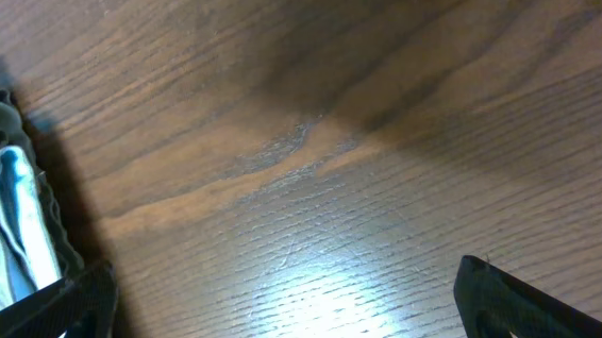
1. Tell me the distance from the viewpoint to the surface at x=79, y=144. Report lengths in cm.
20.5cm
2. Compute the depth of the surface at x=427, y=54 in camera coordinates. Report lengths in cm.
16.2cm
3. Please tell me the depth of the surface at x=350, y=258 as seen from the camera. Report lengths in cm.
17.6cm
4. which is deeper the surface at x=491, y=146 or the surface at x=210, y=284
the surface at x=210, y=284
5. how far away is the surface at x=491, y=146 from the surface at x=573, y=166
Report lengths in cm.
3.3cm
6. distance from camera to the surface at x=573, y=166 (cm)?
15.4cm
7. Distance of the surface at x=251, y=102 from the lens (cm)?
18.1cm
